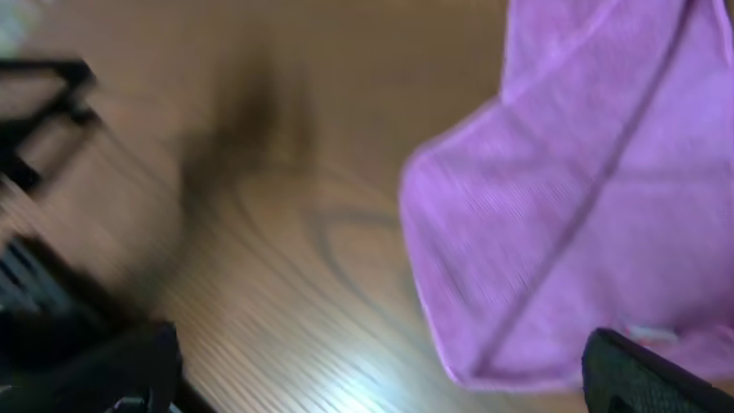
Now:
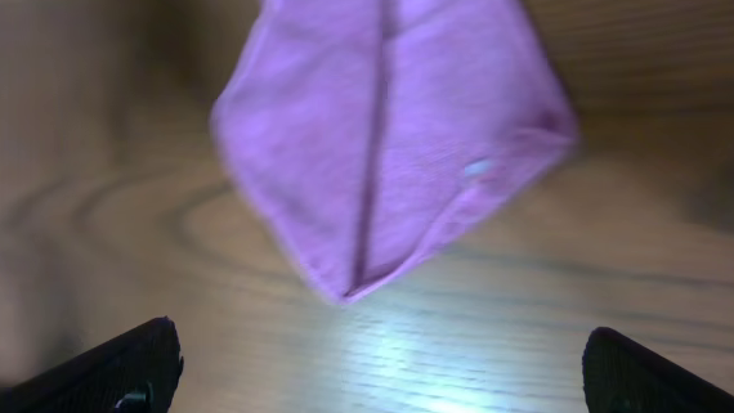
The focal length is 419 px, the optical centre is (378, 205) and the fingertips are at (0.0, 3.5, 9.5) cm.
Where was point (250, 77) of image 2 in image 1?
[461, 145]
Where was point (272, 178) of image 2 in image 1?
[439, 238]
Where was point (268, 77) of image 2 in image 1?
[478, 154]
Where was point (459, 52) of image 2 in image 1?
[667, 220]
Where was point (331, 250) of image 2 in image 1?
[468, 331]
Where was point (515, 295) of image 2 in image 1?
out of view
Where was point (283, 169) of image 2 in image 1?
[454, 236]
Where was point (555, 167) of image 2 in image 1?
out of view
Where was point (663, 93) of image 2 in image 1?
out of view
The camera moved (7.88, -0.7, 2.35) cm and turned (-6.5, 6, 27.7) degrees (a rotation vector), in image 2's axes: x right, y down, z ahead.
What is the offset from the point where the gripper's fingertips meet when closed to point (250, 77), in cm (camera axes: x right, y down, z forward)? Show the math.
Same point in image 1: (461, 145)
Lens distortion: small
With the camera's turn undone = (461, 145) rotated by (6.5, -6, -27.7) degrees = (370, 76)
Shift in x = 370 - 250 = 120 px
Pixels from centre = 370 - 378 = -8 px
Depth = (focal length * move right - pixels from centre * move ahead) / shift = (419 * 7.88 - (-8) * 2.35) / 120 = (3301.72 - (-18.8)) / 120 = 3320.52 / 120 = 27.7 cm
Right of the camera = (x - centre x) * depth / focal length = (250 - 378) * 27.7 / 419 = -8.5 cm
Down from the camera = (y - centre y) * depth / focal length = (77 - 205) * 27.7 / 419 = -8.5 cm
Offset = (right, down, depth) - fingertips = (-8.5, -8.5, 27.7) - (0.0, 3.5, 9.5) = (-8.5, -12.0, 18.2) cm
Would closing now pinch that exact spot? no
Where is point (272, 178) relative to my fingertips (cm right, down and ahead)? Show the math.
Same point in image 1: (439, 238)
Lens distortion: small
With the camera's turn undone = (439, 238) rotated by (6.5, -6, -27.7) degrees = (393, 171)
Shift in x = 393 - 272 = 121 px
Pixels from centre = 393 - 378 = 15 px
Depth = (focal length * move right - pixels from centre * move ahead) / shift = (419 * 7.88 - 15 * 2.35) / 121 = (3301.72 - 35.25) / 121 = 3266.47 / 121 = 27.0 cm
Right of the camera = (x - centre x) * depth / focal length = (272 - 378) * 27.0 / 419 = -6.8 cm
Down from the camera = (y - centre y) * depth / focal length = (178 - 205) * 27.0 / 419 = -1.7 cm
Offset = (right, down, depth) - fingertips = (-6.8, -1.7, 27.0) - (0.0, 3.5, 9.5) = (-6.8, -5.2, 17.5) cm
Would closing now pinch that exact spot? no
